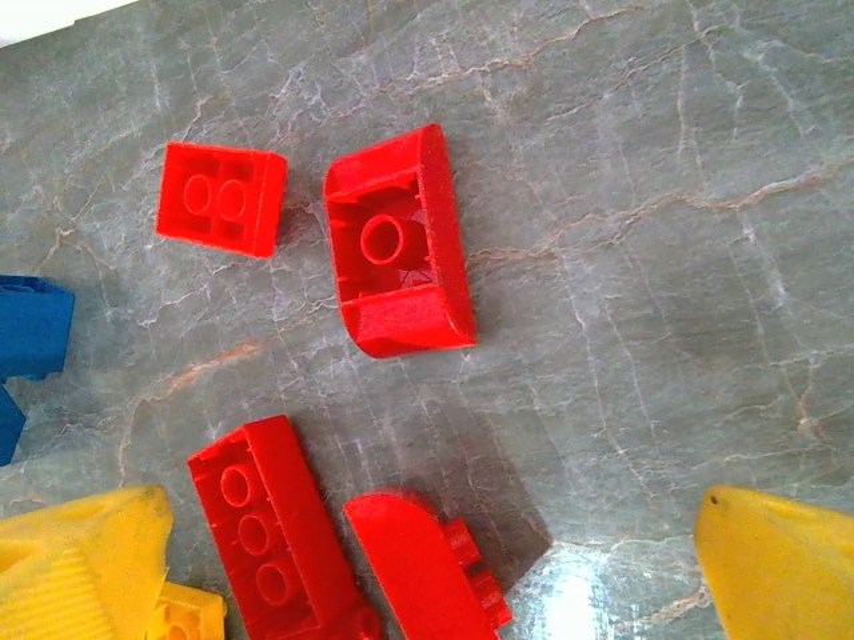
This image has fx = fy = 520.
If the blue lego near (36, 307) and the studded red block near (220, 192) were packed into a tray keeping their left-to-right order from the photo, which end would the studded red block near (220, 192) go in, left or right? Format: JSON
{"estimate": "right"}
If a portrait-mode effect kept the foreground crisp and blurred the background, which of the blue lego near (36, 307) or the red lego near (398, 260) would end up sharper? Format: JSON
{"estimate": "the red lego"}
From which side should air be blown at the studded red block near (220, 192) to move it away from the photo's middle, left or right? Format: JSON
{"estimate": "right"}
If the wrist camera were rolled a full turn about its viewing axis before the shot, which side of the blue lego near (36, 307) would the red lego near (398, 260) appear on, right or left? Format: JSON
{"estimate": "right"}
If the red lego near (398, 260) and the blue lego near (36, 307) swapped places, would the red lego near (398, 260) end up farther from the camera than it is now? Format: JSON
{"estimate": "yes"}
